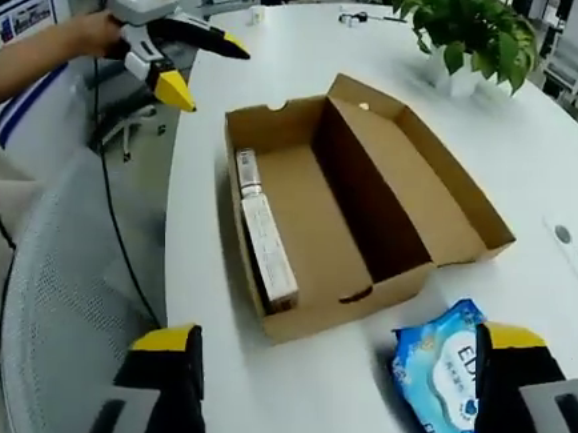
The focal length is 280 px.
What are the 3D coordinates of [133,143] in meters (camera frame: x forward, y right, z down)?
(1.790, -1.162, -0.510)

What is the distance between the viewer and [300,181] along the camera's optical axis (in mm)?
398

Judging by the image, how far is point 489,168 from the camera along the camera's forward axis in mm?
400

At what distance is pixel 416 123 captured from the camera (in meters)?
0.411

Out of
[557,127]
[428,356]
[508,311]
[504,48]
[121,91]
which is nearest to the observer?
[428,356]

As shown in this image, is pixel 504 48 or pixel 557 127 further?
pixel 557 127

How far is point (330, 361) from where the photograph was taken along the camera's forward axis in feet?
0.832

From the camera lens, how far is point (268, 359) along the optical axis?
260 millimetres

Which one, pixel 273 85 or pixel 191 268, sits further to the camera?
pixel 273 85

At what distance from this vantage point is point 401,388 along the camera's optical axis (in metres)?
0.199

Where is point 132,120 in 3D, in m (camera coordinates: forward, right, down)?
(1.790, -1.207, -0.686)

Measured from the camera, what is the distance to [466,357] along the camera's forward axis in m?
0.201

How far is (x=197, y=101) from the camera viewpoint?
578 mm

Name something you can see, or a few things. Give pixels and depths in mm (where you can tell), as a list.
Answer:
- grey mesh chair (57, 291)
- blue pack (441, 396): 182 mm
- box (350, 211): 358 mm

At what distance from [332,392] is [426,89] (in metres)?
0.660

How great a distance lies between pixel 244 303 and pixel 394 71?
2.208 feet

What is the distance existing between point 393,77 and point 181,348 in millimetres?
721

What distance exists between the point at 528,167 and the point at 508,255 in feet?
0.817
